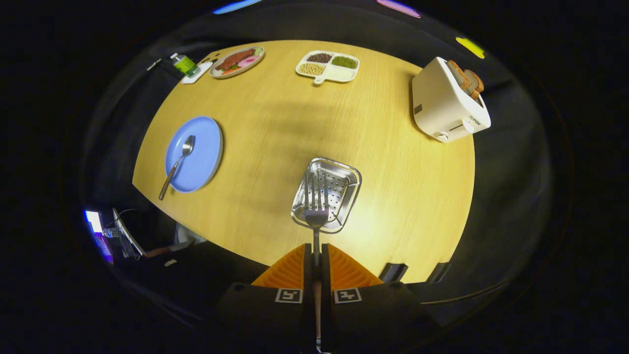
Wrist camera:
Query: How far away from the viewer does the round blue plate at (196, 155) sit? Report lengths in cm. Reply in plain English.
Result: It's 31.2 centimetres away.
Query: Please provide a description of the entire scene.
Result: A gripper with orange fingers holds a metal fork over a small metal tray on a light wooden table. A blue plate with a spoon rests on the left, while a white toaster containing bread stands on the right. Towards the far side of the table are a divided white dish with several compartments, a plate of food and a bottle with green contents, all set against dark surroundings.
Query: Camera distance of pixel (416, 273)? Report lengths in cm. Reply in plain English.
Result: Depth: 27.9 centimetres.
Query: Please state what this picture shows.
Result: The picture shows a wide-angle view of a gripper holding a fork above a wooden table set with various kitchen and food items.
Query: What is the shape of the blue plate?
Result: The blue plate is round.
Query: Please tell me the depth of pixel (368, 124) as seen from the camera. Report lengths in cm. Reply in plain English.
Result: It's 31.3 centimetres away.
